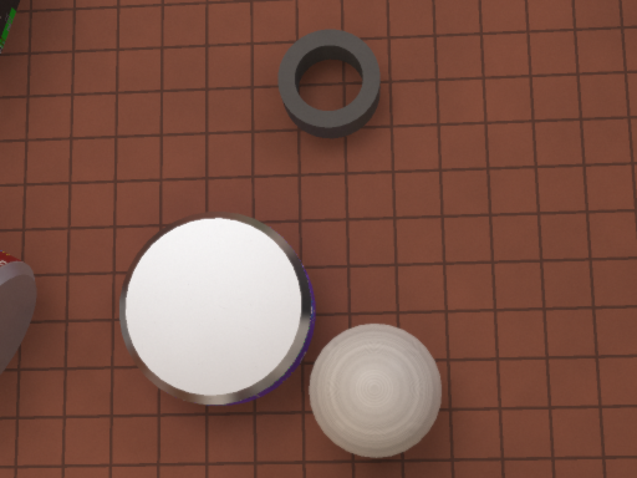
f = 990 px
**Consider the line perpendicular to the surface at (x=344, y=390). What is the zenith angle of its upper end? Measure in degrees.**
25

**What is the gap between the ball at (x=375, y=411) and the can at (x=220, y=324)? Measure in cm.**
0.8

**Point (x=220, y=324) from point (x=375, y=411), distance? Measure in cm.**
7.9

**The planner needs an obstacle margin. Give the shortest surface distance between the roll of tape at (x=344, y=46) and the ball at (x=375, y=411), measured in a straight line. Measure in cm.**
9.3

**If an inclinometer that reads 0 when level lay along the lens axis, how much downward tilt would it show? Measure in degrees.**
79

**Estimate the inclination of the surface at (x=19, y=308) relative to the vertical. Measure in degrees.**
0

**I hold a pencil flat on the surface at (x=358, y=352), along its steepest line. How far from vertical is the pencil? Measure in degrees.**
55

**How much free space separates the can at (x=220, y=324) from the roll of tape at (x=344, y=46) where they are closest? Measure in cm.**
5.2

